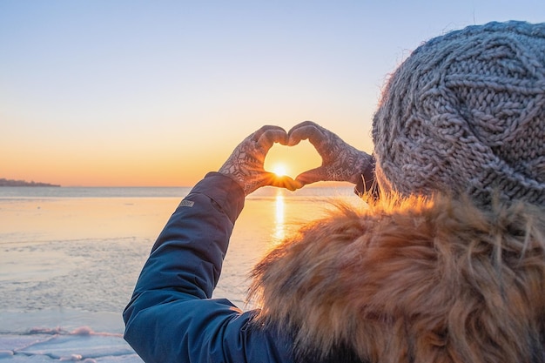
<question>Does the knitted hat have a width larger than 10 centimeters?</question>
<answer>yes</answer>
